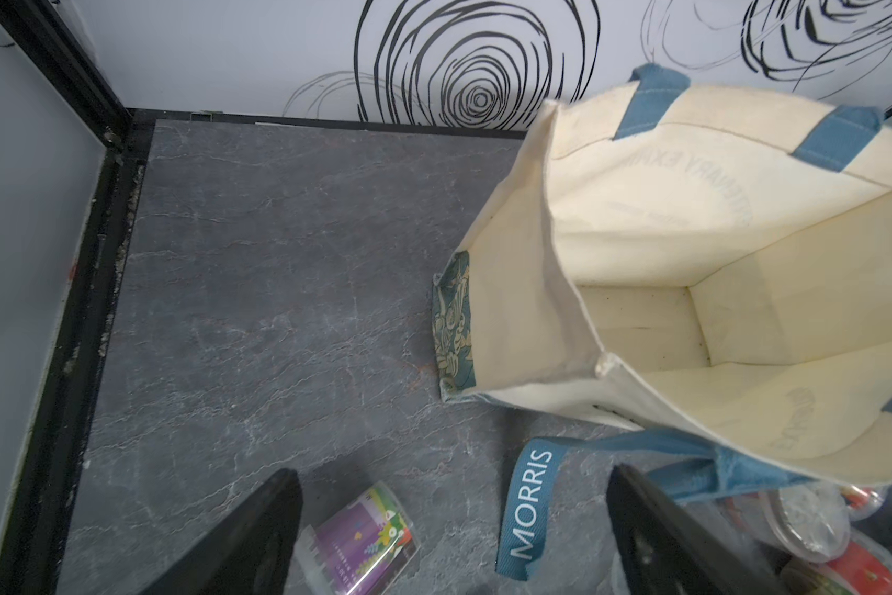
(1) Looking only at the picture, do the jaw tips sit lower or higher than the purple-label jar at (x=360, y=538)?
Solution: In the picture, the jaw tips appear higher than the purple-label jar at (x=360, y=538).
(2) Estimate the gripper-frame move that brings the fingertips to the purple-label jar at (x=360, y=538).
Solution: Measured from the fingertips in the gripper frame, the purple-label jar at (x=360, y=538) lies 2.4 in left, 6.2 in down and 2.9 in forward.
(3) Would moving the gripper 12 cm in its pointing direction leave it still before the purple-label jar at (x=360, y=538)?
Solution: no
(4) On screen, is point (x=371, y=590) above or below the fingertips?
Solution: In the photo, point (x=371, y=590) is below the fingertips.
